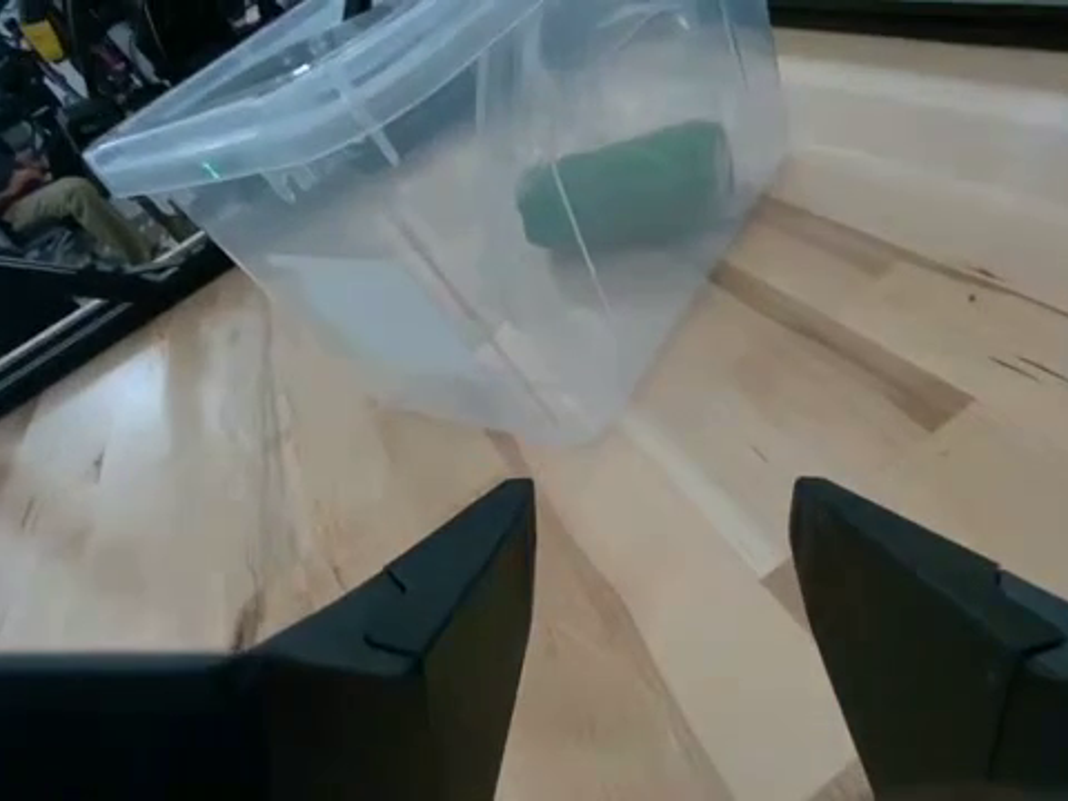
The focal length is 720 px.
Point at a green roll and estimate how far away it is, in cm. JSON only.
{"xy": [648, 185], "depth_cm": 26.8}
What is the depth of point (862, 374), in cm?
24.2
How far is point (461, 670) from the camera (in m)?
0.07
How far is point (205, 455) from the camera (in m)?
0.40
